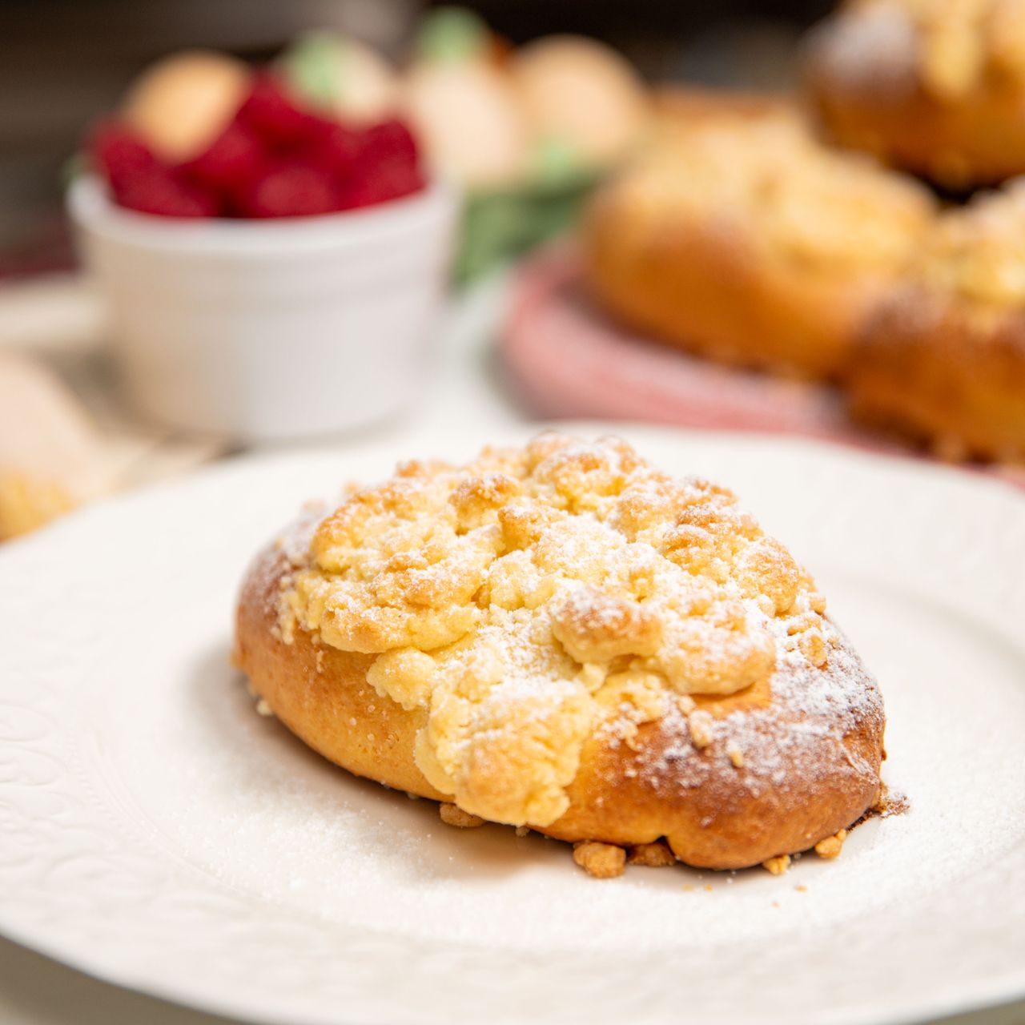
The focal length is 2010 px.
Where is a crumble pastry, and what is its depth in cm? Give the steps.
Position in the image: (568, 654)
Opposite edges: (250, 572), (881, 741)
Apparent span = sqrt((881 - 250)^2 + (741 - 572)^2) = 653 px
Real span ≈ 10.9 cm
Depth = focal length * real span / apparent span = 2010 * 10.9 / 653 = 33.6 cm
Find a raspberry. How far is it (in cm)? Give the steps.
Position in the image: (164, 196)
Opposite edges: (114, 186), (216, 206)
Apparent span = sqrt((216 - 114)^2 + (206 - 186)^2) = 104 px
Real span ≈ 2.5 cm
Depth = focal length * real span / apparent span = 2010 * 2.5 / 104 = 48.3 cm
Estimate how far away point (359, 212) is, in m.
0.482
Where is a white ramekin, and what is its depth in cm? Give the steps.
Position in the image: (271, 311)
Opposite edges: (110, 311), (436, 311)
Apparent span = 436 - 110 = 326 px
Real span ≈ 7.8 cm
Depth = focal length * real span / apparent span = 2010 * 7.8 / 326 = 48.1 cm
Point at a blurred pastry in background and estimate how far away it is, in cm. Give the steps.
Position in the image: (749, 238)
Opposite edges: (586, 226), (912, 250)
Apparent span = sqrt((912 - 586)^2 + (250 - 226)^2) = 327 px
Real span ≈ 8.3 cm
Depth = focal length * real span / apparent span = 2010 * 8.3 / 327 = 51.0 cm
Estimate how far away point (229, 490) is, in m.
0.423
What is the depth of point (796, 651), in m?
0.336
